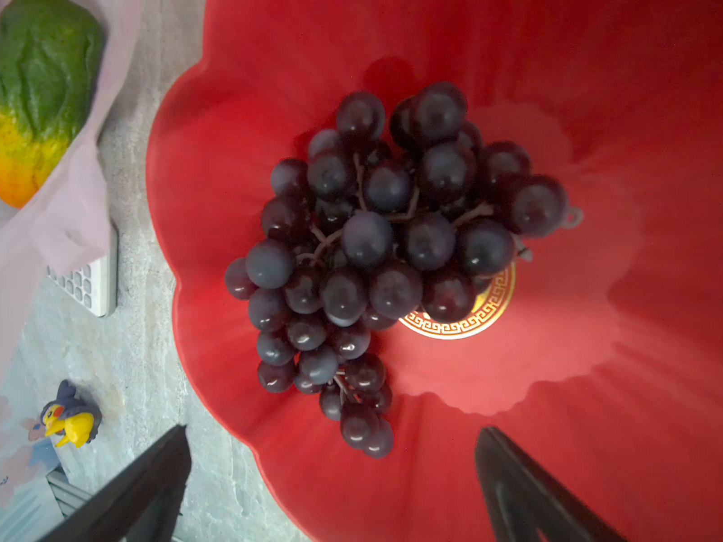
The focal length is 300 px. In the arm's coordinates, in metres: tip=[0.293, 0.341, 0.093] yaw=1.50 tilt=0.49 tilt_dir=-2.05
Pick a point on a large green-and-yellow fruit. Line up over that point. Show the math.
Large green-and-yellow fruit: at (48, 36)
Going straight down, the gripper lands at: (392, 337)
Offset right in the picture ~ -0.185 m
Offset up in the picture ~ 0.144 m
Picture right, in the arm's axes = (cos(yaw), sin(yaw)) = (cos(1.50), sin(1.50)) = (0.071, 0.997)
Picture up, in the arm's axes = (-sin(yaw), cos(yaw)) = (-0.997, 0.071)
Move = offset right * picture right + offset up * picture up = -0.185 * (0.071, 0.997) + 0.144 * (-0.997, 0.071) = (-0.157, -0.174) m
New position = tip + move = (0.293, 0.341) + (-0.157, -0.174) = (0.136, 0.167) m
Length of the move = sqrt((-0.157)**2 + (-0.174)**2) = 0.234 m
Lined up before moving (within 0.02 m)? 0.234 >= 0.02, so no
